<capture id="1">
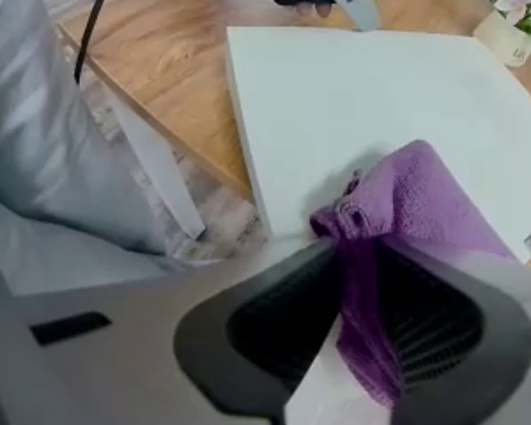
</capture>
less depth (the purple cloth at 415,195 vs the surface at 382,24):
the purple cloth at 415,195
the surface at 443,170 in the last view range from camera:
0.117 m
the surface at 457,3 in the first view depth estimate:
0.407 m
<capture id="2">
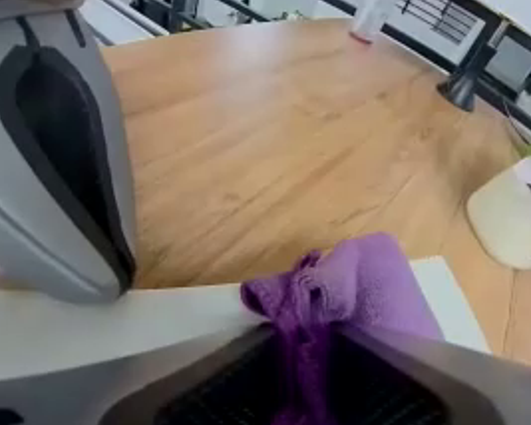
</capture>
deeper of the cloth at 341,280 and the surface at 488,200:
the surface at 488,200
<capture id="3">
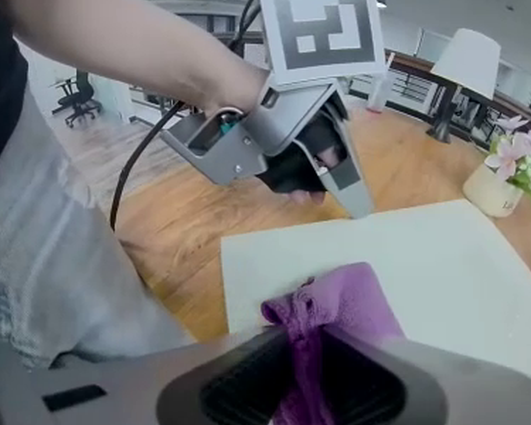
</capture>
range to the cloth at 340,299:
0.112 m
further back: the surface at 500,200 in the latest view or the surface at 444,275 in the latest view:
the surface at 500,200 in the latest view
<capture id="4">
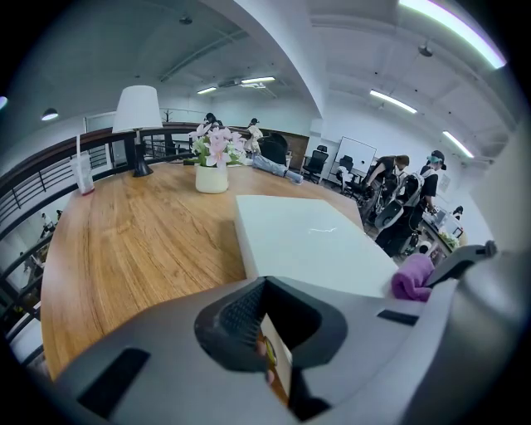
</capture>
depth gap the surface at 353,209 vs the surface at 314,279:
0.363 m
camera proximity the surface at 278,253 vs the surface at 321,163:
the surface at 278,253
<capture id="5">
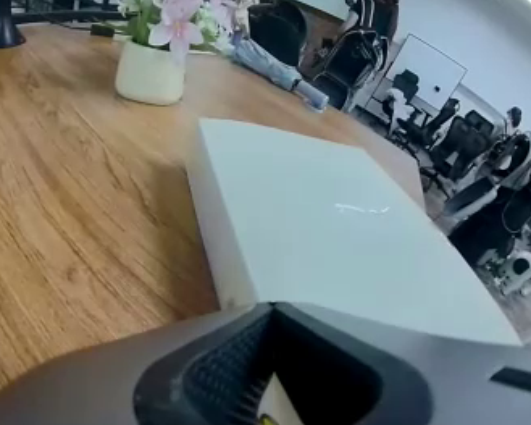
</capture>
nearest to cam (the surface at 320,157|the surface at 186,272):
the surface at 186,272
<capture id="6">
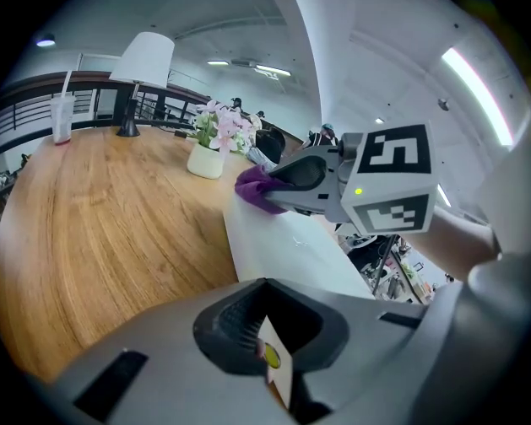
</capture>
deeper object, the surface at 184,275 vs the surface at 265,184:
the surface at 265,184
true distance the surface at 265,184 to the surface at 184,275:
0.164 m
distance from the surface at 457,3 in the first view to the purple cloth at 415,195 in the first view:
0.708 m
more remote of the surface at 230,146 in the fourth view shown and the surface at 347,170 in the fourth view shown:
the surface at 347,170 in the fourth view shown
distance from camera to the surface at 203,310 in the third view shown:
0.189 m
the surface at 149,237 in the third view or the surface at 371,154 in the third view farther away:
the surface at 371,154 in the third view
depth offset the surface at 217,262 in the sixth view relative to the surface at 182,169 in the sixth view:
-0.131 m
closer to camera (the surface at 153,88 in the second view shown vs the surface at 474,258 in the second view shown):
the surface at 474,258 in the second view shown
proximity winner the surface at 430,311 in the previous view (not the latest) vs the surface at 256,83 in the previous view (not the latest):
the surface at 430,311 in the previous view (not the latest)
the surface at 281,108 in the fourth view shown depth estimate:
3.576 m
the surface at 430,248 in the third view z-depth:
0.166 m
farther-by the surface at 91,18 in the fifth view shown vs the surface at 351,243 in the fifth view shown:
0.375 m
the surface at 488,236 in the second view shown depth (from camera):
0.267 m
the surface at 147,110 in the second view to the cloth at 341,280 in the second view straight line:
0.252 m
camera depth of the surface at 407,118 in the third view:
0.694 m
